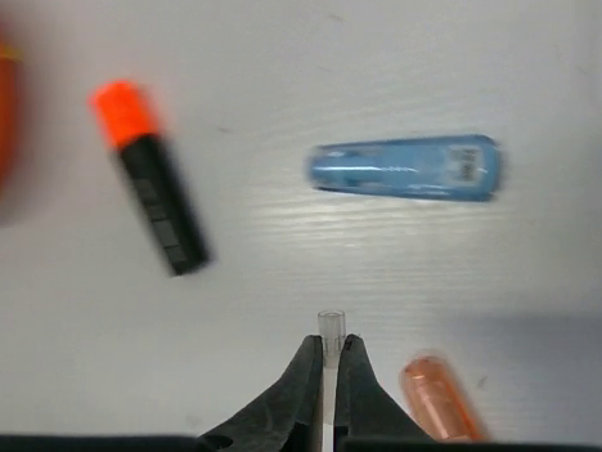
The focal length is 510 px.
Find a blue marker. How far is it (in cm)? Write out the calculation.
Pixel: (405, 169)
Edge pixels: (306, 168), (502, 168)
Size in the image = 502 - 306 = 196 px
Real size ≈ 8.8 cm
Distance from the camera = focal length · real size / size in the image = 510 · 8.8 / 196 = 22.9 cm
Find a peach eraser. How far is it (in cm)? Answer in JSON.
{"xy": [440, 399], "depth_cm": 22.6}
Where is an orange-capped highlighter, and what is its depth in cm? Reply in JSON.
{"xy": [151, 193], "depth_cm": 26.3}
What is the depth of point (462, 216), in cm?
22.3
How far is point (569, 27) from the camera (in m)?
0.200
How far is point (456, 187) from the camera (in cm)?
21.0
